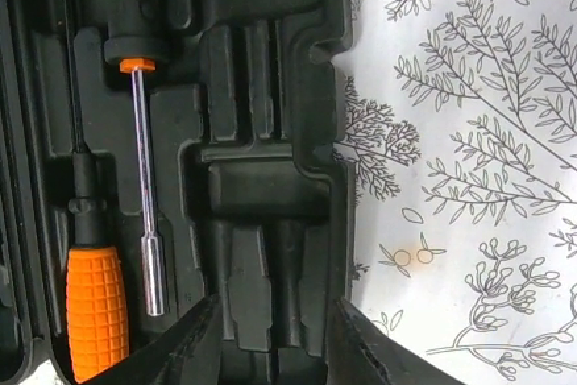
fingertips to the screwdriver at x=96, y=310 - 11 centimeters
